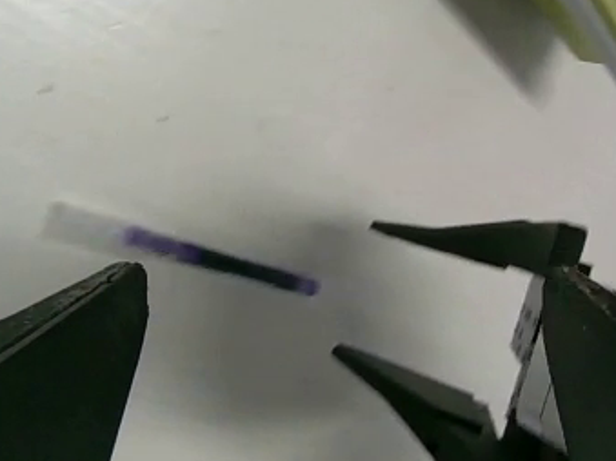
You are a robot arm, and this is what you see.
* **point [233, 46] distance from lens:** 31.4 centimeters
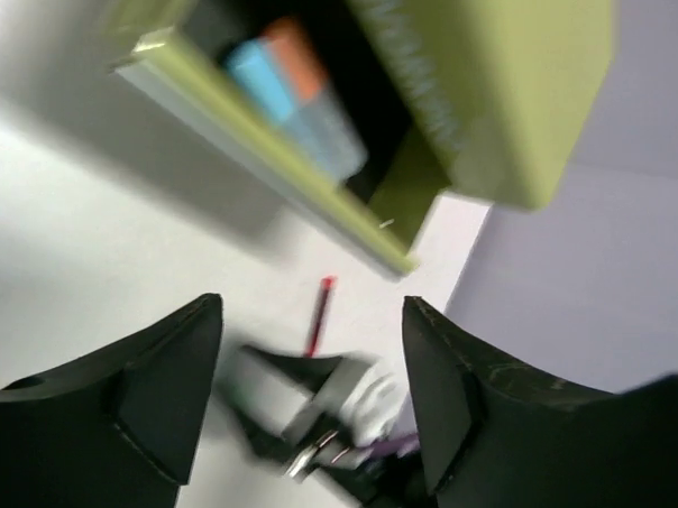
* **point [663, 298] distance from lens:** 67.5 centimeters
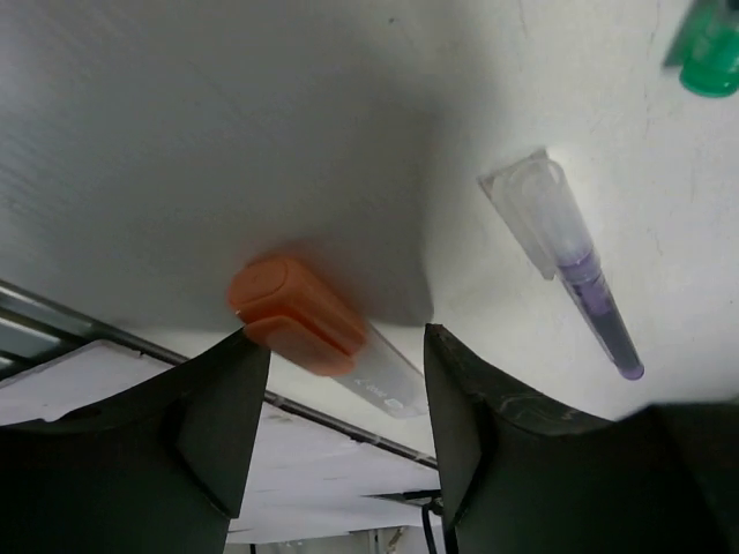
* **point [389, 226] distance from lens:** 10.8 centimeters
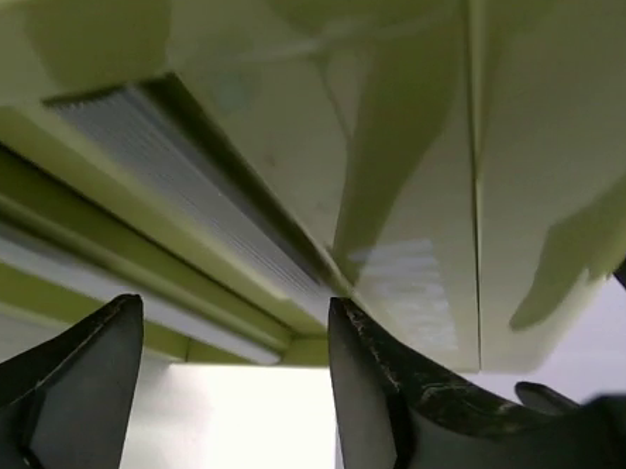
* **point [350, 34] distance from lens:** 5.4 centimeters
